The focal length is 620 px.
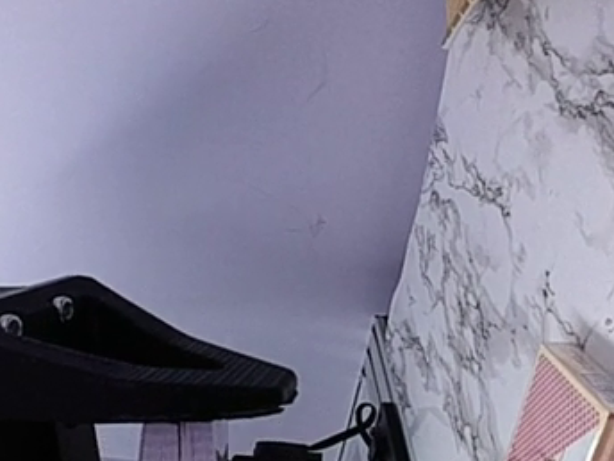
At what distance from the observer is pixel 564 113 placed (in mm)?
298

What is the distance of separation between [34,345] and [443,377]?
1.217 ft

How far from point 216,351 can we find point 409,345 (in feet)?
1.363

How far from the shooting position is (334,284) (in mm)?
647

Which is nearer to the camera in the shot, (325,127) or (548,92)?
(548,92)

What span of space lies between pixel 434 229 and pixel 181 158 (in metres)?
0.245

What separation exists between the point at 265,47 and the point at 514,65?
24.4 cm

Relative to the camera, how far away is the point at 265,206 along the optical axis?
599 millimetres

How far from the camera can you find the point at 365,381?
2.232ft

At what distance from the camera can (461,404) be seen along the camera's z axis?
0.394 m

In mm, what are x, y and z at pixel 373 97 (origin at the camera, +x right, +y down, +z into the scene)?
(62, -122, 557)

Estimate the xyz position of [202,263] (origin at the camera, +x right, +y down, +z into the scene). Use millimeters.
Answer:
(-107, 34, 623)

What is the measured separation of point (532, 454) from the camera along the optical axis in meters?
0.253

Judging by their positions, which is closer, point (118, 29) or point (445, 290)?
point (445, 290)

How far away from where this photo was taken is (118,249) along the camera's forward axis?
1.999ft

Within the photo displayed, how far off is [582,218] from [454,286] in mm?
174

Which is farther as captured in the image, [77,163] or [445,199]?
[77,163]

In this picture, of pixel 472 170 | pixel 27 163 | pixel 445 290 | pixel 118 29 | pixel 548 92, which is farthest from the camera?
pixel 27 163

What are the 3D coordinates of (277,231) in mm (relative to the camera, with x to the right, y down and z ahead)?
(-29, 1, 613)

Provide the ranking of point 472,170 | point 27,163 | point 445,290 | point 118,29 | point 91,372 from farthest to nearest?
point 27,163
point 118,29
point 445,290
point 472,170
point 91,372

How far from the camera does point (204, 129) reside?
0.559 m

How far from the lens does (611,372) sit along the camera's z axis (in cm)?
23.4

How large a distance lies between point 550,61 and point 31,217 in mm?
503
